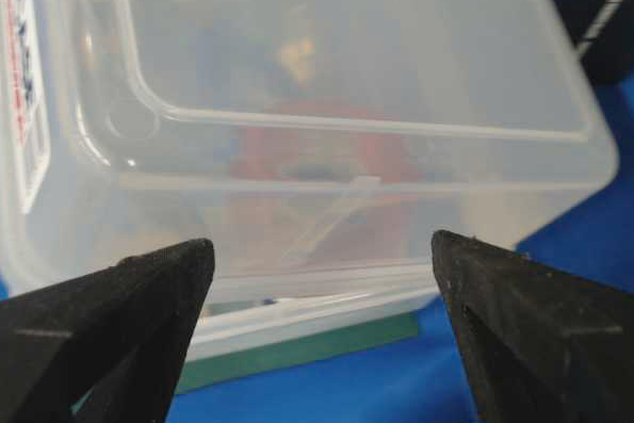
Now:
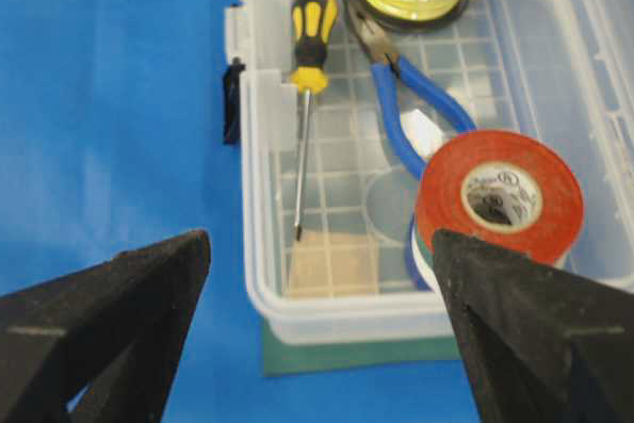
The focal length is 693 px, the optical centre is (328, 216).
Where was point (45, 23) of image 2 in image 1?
out of view
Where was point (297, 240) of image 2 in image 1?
hidden
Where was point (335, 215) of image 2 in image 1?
hidden
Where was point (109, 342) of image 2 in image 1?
on the gripper
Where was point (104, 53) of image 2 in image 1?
out of view
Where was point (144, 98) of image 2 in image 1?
out of view
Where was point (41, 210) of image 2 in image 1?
out of view
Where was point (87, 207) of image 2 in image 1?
out of view
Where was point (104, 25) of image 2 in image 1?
out of view
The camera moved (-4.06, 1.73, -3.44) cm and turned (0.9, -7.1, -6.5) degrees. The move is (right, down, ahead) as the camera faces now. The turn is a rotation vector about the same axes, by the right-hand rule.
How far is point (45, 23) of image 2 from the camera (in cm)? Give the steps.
Match in image 1: out of view, so can't triangulate
Estimated depth ≈ 46.1 cm
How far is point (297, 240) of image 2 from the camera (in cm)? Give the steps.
Match in image 1: hidden, so can't triangulate
Estimated depth ≈ 38.8 cm
